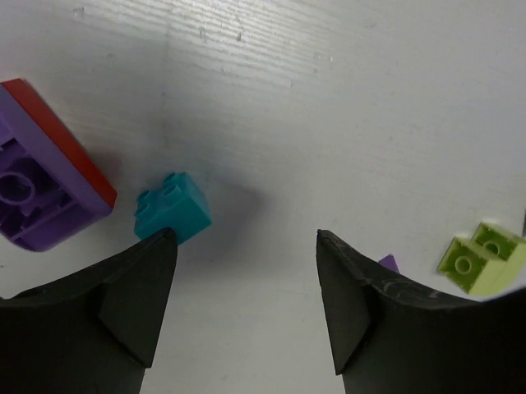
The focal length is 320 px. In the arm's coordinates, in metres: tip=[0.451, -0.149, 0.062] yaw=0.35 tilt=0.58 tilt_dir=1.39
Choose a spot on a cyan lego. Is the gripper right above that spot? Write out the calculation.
Cyan lego: at (177, 207)
Going straight down, the gripper lands at: (224, 201)
Offset right in the image ≈ -0.028 m
Offset up in the image ≈ 0.013 m
Image right, in the arm's axes = (cos(yaw), sin(yaw)) = (cos(0.35), sin(0.35)) = (0.939, 0.343)
Image up, in the arm's axes = (-sin(yaw), cos(yaw)) = (-0.343, 0.939)
Move = offset right × image right + offset up × image up = -0.028 × (0.939, 0.343) + 0.013 × (-0.343, 0.939) = (-0.031, 0.003) m
Goal = tip + move = (0.451, -0.149) + (-0.031, 0.003) = (0.420, -0.146) m
Length of the move = √((-0.031)² + 0.003²) = 0.031 m
Lined up (within 0.02 m)? 0.031 ≥ 0.02, so no
